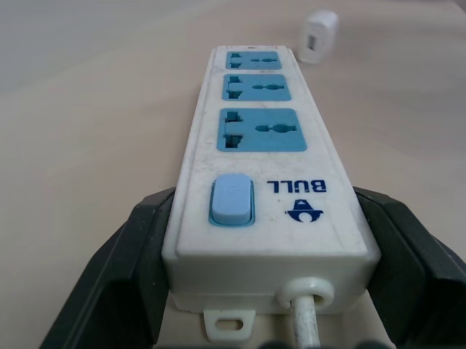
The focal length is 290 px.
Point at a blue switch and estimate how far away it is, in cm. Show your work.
Position in the image: (233, 198)
Endpoints: (210, 199), (252, 199)
Apparent span = 252 − 210 = 42 px
Actual span ≈ 1.1 cm
Distance = focal length × actual span ÷ apparent span = 290 × 1.1 ÷ 42 = 7.6 cm
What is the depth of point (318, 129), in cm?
11.1
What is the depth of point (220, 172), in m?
0.09
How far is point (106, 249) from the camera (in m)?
0.07
